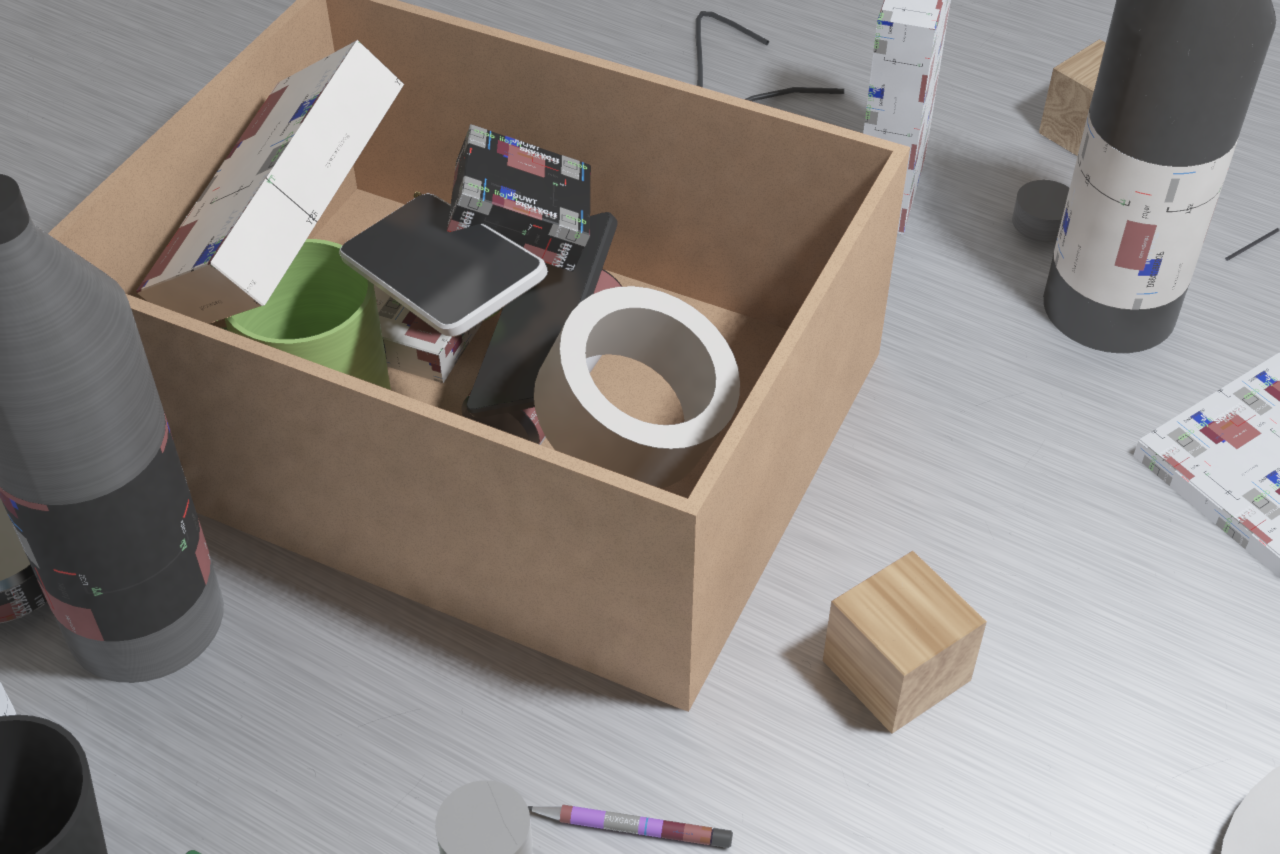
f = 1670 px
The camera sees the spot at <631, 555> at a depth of 0.82m.
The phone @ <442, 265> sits 0.93m from the camera.
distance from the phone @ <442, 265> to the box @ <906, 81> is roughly 0.34m
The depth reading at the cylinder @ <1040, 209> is 1.15m.
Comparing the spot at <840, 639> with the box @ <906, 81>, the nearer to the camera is the spot at <840, 639>.
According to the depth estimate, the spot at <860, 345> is 1.01m from the camera.
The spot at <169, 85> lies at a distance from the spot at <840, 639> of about 0.71m.
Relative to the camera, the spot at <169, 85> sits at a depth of 1.28m.
